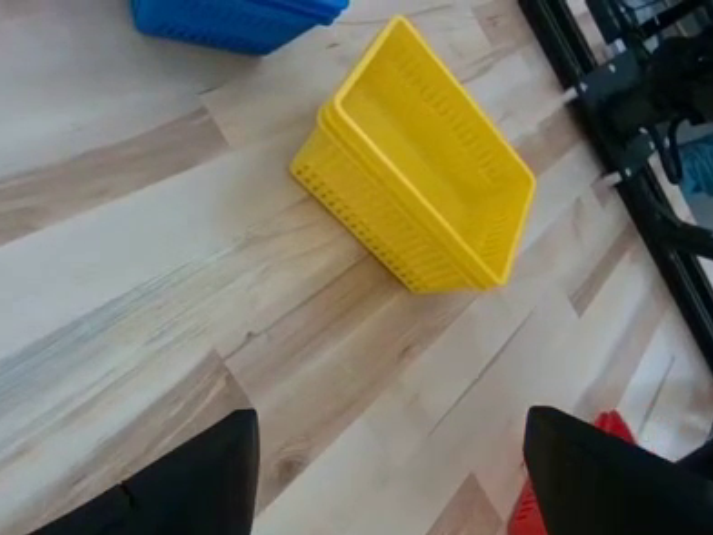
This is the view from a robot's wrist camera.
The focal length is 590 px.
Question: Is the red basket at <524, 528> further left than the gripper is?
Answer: No

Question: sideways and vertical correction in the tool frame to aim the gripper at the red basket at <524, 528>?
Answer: It's 12.1 cm to the right and 21.5 cm down in the gripper's frame.

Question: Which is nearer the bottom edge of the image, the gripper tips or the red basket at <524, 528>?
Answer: The red basket at <524, 528> is nearer the bottom of the image than the gripper tips.

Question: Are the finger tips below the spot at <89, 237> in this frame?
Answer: Yes.

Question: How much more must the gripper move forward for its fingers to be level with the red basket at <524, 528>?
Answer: The red basket at <524, 528> is 24.7 cm ahead.

